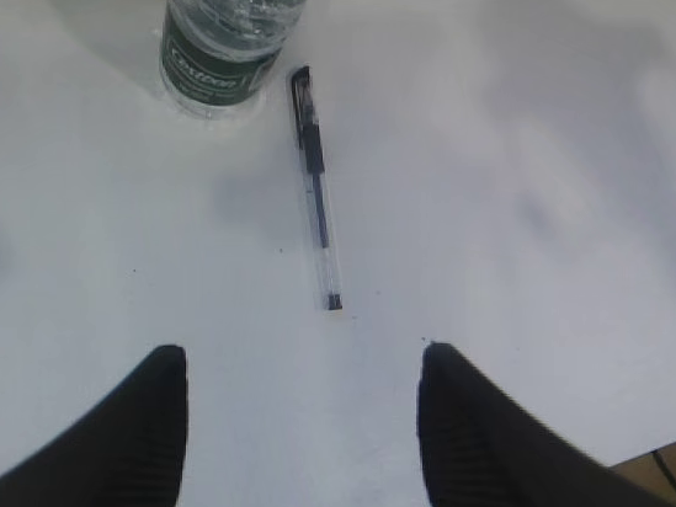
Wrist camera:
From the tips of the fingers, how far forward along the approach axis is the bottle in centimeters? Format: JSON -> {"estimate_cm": 17.6}
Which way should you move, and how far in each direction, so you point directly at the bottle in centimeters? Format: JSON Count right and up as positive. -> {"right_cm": -3.2, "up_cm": 6.2}
